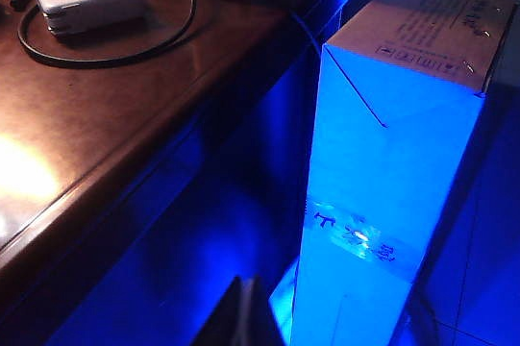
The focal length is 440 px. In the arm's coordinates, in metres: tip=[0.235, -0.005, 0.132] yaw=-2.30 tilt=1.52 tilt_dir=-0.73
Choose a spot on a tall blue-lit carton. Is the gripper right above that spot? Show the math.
Tall blue-lit carton: at (397, 135)
Where the gripper would land: below the picture
Gap right in the picture ≈ 0.087 m
Gap up in the picture ≈ 0.203 m
Picture right, in the arm's axes = (cos(yaw), sin(yaw)) = (cos(-2.30), sin(-2.30)) = (-0.666, -0.746)
Picture up, in the arm's axes = (-sin(yaw), cos(yaw)) = (0.746, -0.666)
Move = gap right · picture right + gap up · picture up = 0.087 · (-0.666, -0.746) + 0.203 · (0.746, -0.666) = (0.093, -0.200) m
Target = tip + move = (0.235, -0.005) + (0.093, -0.200) = (0.328, -0.205) m
Distance to move = √(0.093² + (-0.200)²) = 0.221 m
Lined up (within 0.02 m)? 0.221 ≥ 0.02, so no
